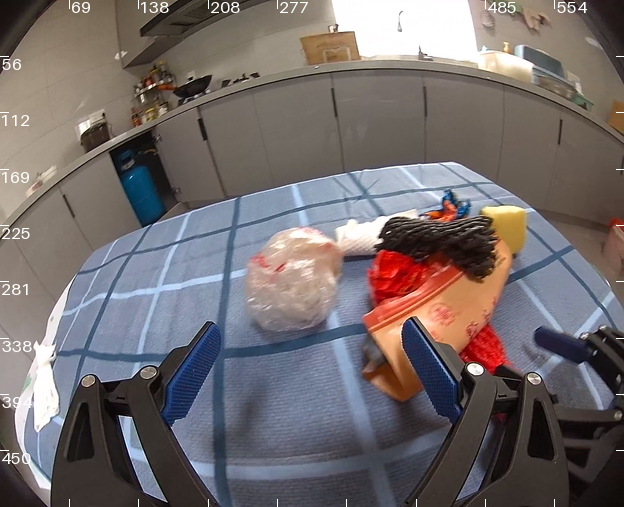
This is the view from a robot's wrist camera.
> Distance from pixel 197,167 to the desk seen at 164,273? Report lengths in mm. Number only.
1407
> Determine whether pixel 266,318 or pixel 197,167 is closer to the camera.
pixel 266,318
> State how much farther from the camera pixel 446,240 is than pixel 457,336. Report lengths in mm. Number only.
39
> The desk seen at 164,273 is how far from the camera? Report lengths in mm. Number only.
295
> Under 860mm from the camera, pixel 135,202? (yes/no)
No.
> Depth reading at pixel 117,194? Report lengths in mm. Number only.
1110
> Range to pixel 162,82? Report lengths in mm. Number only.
1408
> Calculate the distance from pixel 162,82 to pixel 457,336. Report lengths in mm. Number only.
2474
